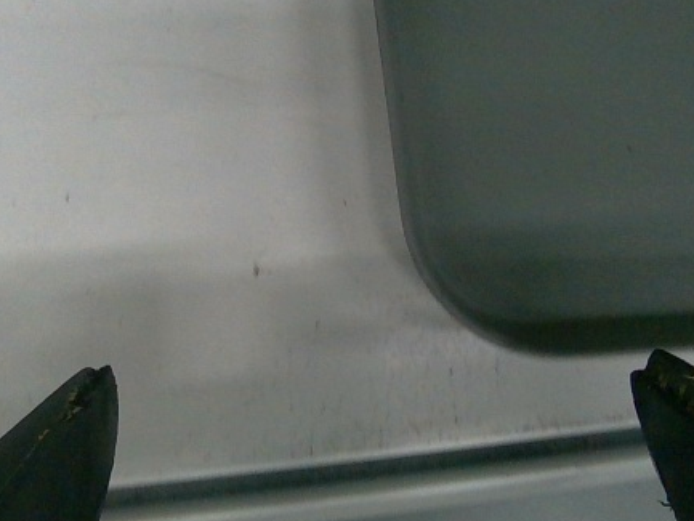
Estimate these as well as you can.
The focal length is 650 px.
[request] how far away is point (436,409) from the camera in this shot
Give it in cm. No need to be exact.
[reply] 14
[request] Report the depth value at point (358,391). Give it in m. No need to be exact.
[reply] 0.14
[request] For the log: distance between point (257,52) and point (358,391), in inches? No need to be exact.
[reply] 3
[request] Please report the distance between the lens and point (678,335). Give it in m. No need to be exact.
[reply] 0.15
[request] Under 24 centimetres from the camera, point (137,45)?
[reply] Yes
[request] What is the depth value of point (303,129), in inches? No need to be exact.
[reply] 6
